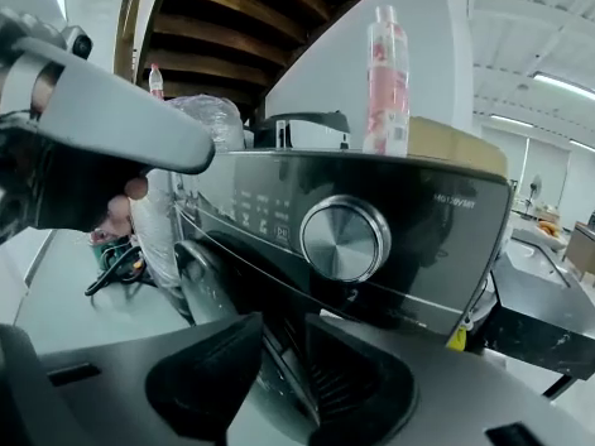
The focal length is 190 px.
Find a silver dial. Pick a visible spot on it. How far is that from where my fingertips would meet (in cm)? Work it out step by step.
Where the fingertips would meet: pixel (270, 311), depth: about 10.7 cm
Silver dial: pixel (345, 236), depth: about 12.7 cm
Forward = object depth - fingertip depth = 12.7 - 10.7 = 2.0 cm
Right of the fingertips: about 5.0 cm
Down from the fingertips: about -4.2 cm
Distance = sqrt(forward^2 + right^2 + down^2) = sqrt(2.0^2 + 5.0^2 + (-4.2)^2) = 6.8 cm
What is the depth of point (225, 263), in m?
0.28
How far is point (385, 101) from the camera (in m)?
0.19
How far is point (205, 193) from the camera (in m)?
0.28
